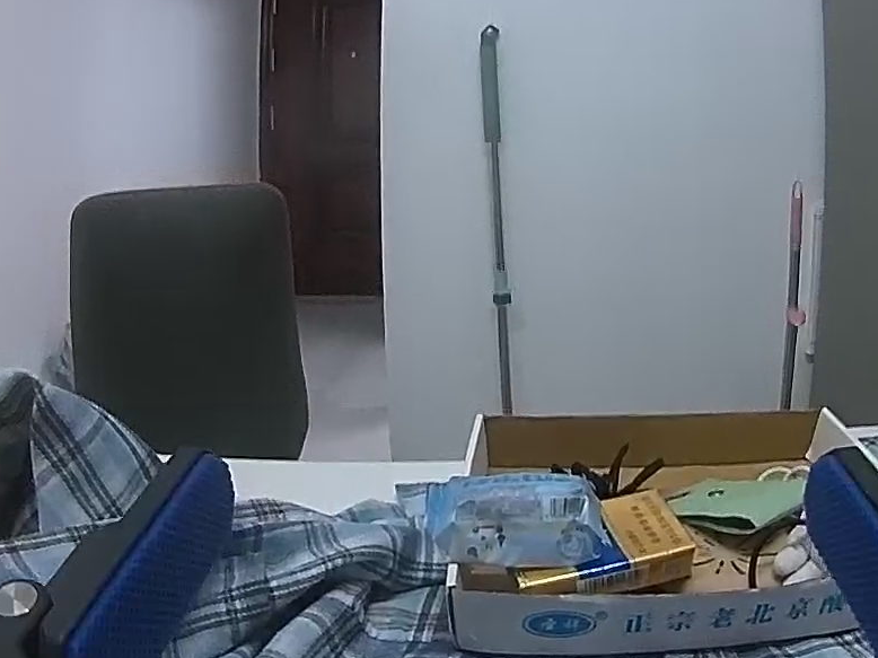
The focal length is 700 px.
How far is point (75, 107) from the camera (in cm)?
207.4
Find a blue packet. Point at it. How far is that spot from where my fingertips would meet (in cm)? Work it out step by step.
Where the fingertips would meet: pixel (518, 431), depth ≈ 13.1 cm
Blue packet: pixel (505, 520), depth ≈ 29.1 cm
Ahead = object depth − fingertip depth = 29.1 − 13.1 = 16.0 cm
Right of the fingertips ≈ -0.6 cm
Down from the fingertips ≈ 8.5 cm
Total distance = √(ahead² + right² + down²) = √(16.0² + (-0.6)² + 8.5²) = 18.1 cm
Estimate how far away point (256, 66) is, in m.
3.900
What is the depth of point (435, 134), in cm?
140.4
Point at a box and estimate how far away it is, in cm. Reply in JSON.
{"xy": [711, 612], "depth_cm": 26.7}
